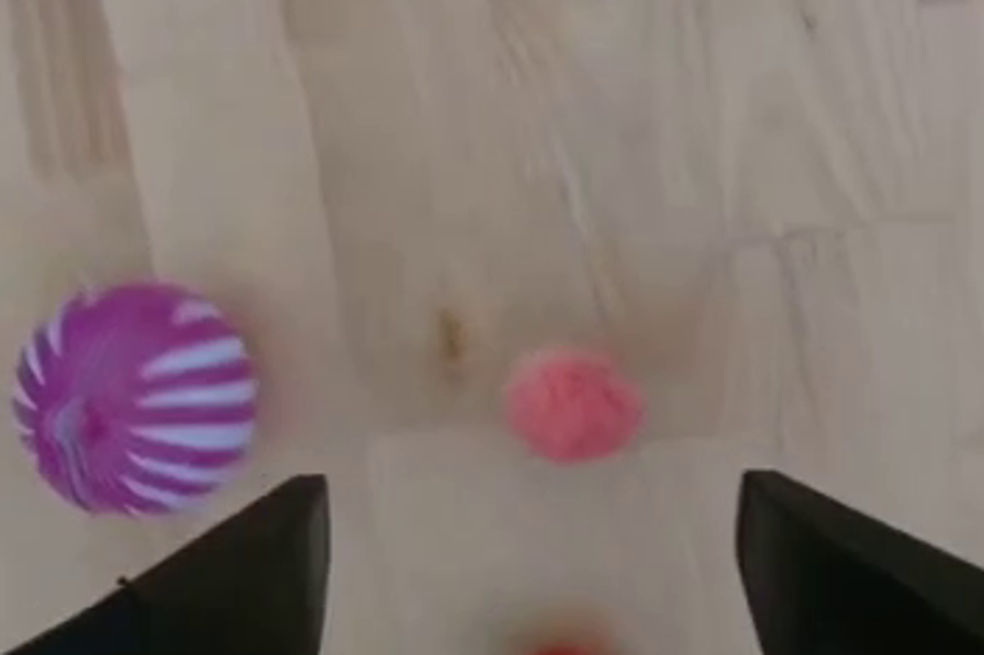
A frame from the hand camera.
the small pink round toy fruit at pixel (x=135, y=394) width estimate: 0.052 meters
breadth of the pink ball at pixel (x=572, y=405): 0.031 meters
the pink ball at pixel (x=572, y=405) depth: 0.201 meters
